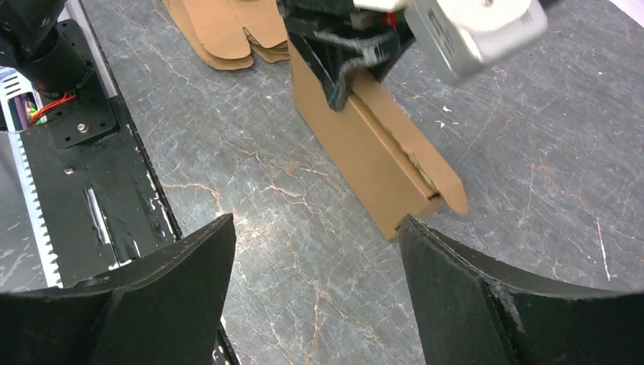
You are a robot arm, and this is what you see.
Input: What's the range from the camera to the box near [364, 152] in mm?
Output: 283 mm
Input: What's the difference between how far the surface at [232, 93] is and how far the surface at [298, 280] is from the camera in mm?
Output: 84 mm
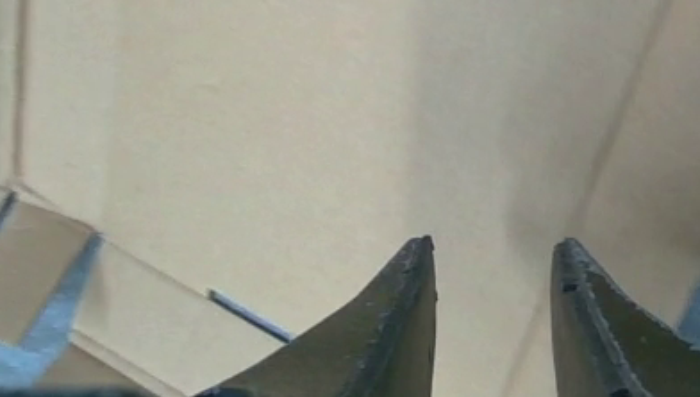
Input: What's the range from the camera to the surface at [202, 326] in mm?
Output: 229 mm
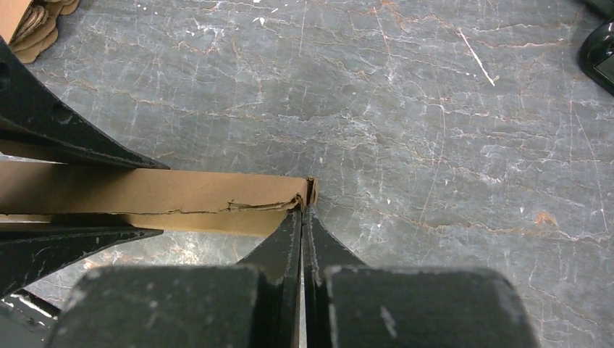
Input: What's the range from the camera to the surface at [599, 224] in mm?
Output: 283 mm
